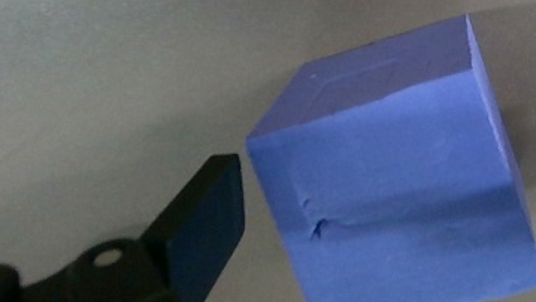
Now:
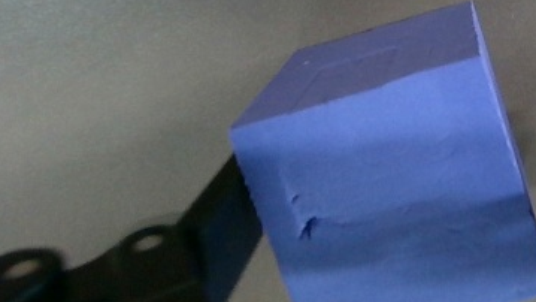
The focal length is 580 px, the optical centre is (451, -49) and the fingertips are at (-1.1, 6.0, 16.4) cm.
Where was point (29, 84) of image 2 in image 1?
[53, 100]
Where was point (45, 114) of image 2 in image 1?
[69, 128]
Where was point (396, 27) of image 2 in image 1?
[396, 41]
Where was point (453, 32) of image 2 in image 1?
[448, 45]
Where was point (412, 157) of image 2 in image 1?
[412, 162]
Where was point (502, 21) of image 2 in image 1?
[496, 33]
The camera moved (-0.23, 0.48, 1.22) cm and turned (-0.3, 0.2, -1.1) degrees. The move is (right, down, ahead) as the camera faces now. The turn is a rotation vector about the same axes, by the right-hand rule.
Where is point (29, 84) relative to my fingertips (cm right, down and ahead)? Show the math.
Same point in image 1: (53, 100)
Lens distortion: small
With the camera's turn undone = (53, 100) rotated by (0.3, -0.2, 1.1) degrees = (48, 89)
Shift in x = 48 - 29 = 19 px
Pixels from centre = 48 - 451 = -403 px
Depth = (focal length * move right - pixels from centre * move ahead) / shift = (580 * (-0.23) - (-403) * 1.22) / 19 = (-133.4 - (-491.66)) / 19 = 358.26 / 19 = 18.9 cm
Right of the camera ≈ -13.9 cm
Down from the camera ≈ 4.4 cm
From the fingertips = (right, down, depth) - fingertips = (-13.9, 4.4, 18.9) - (-1.1, 6.0, 16.4) = (-12.8, -1.6, 2.5) cm
Would the fingertips close on that exact spot? no
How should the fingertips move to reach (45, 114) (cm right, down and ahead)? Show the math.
Same point in image 1: (69, 128)
Lens distortion: small
With the camera's turn undone = (69, 128) rotated by (0.3, -0.2, 1.1) degrees = (63, 118)
Shift in x = 63 - 45 = 18 px
Pixels from centre = 63 - 451 = -388 px
Depth = (focal length * move right - pixels from centre * move ahead) / shift = (580 * (-0.23) - (-388) * 1.22) / 18 = (-133.4 - (-473.36)) / 18 = 339.96 / 18 = 18.9 cm
Right of the camera ≈ -13.4 cm
Down from the camera ≈ 5.4 cm
From the fingertips = (right, down, depth) - fingertips = (-13.4, 5.4, 18.9) - (-1.1, 6.0, 16.4) = (-12.3, -0.6, 2.5) cm
Would the fingertips close on that exact spot? no
